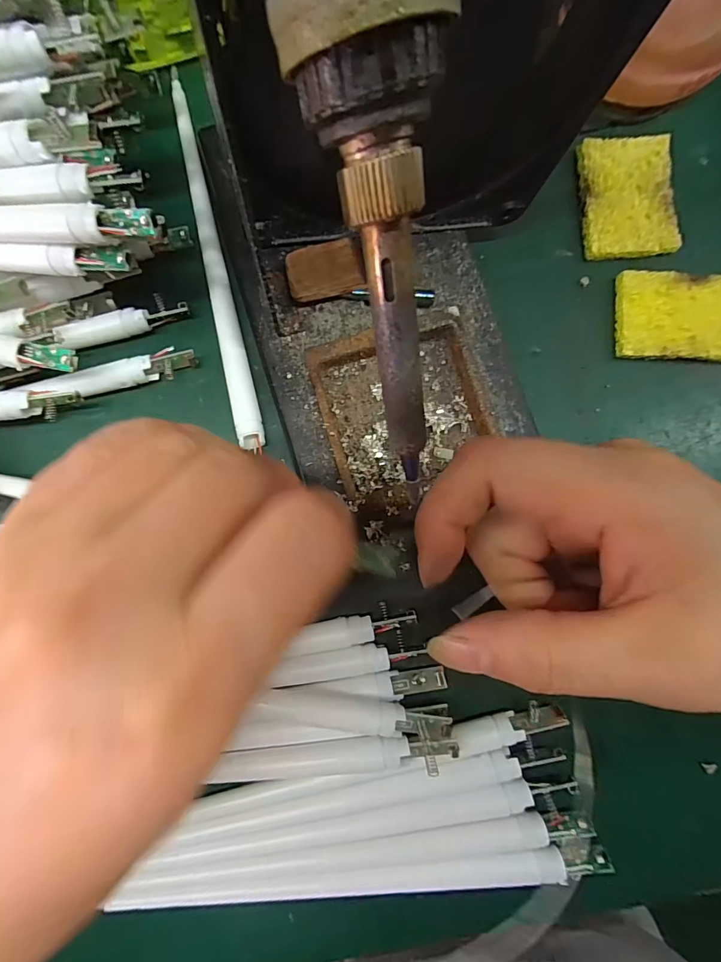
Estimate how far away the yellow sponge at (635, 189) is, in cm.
19.3
